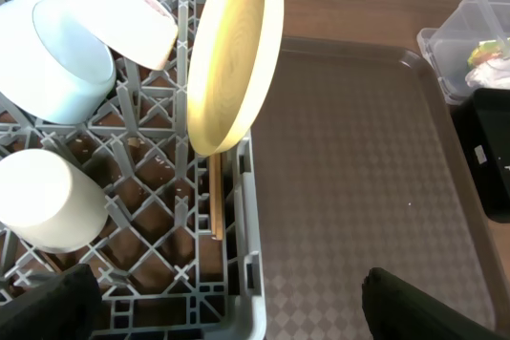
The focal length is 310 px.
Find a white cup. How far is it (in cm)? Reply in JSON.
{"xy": [44, 199], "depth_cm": 21.6}
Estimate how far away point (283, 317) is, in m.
0.310
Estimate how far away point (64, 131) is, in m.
0.332
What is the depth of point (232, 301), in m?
0.283
